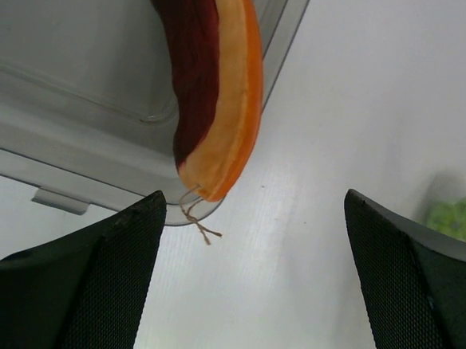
(1) Locate the grey tray and estimate the distance from the camera (metres).
Solution: (80,62), 0.287 metres
(2) Locate an orange-red slice and estimate the distance from the camera (metres).
Solution: (211,78), 0.225 metres
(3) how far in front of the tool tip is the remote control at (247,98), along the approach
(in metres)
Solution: I can't find the remote control in this picture.
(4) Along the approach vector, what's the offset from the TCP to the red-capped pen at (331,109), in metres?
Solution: This image doesn't seem to have a red-capped pen in it.
